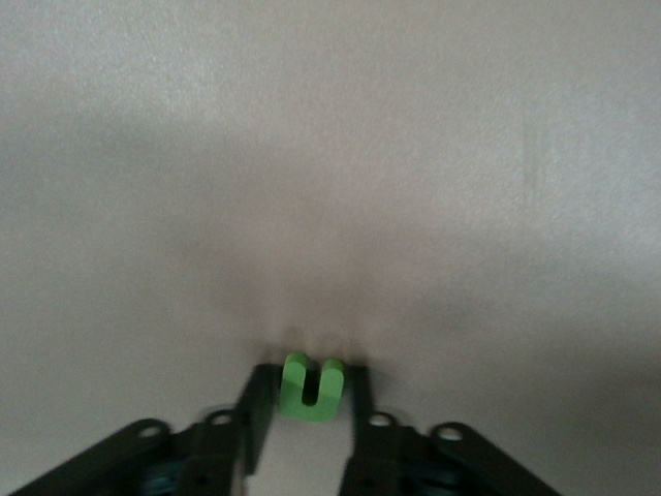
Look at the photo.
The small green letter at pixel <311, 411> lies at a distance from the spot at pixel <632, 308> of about twelve centimetres.
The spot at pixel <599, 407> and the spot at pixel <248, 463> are thirteen centimetres apart.
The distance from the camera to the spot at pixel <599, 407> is fifteen centimetres.
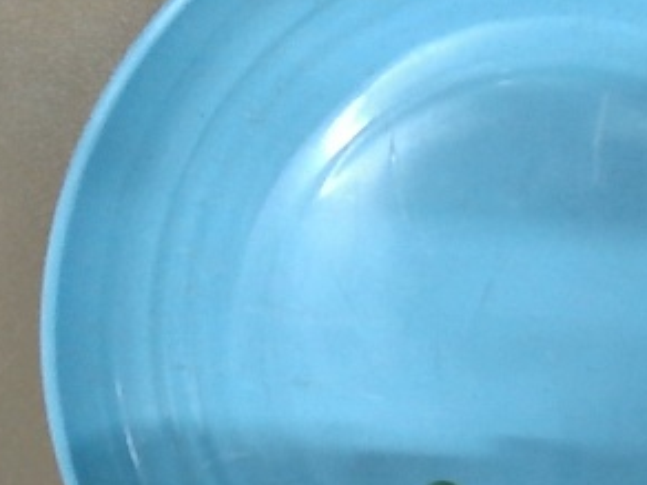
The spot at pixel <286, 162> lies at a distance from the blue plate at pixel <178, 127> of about two centimetres.
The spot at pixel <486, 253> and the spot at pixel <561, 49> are four centimetres apart.
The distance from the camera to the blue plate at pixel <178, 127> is seventeen centimetres.
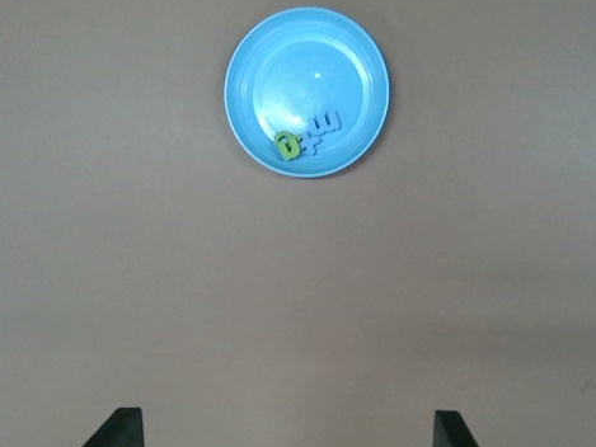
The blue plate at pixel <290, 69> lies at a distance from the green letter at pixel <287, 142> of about nine centimetres.
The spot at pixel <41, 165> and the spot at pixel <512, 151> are sixty-one centimetres apart.
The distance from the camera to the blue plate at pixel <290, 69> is sixty-two centimetres.
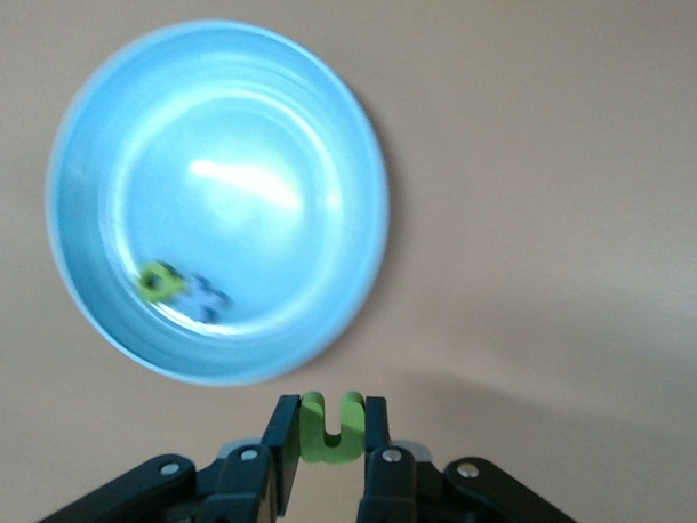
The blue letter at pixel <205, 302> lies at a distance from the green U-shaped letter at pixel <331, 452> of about fifteen centimetres.
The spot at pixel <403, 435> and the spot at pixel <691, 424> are fifteen centimetres apart.
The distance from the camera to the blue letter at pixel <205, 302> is twenty-seven centimetres.
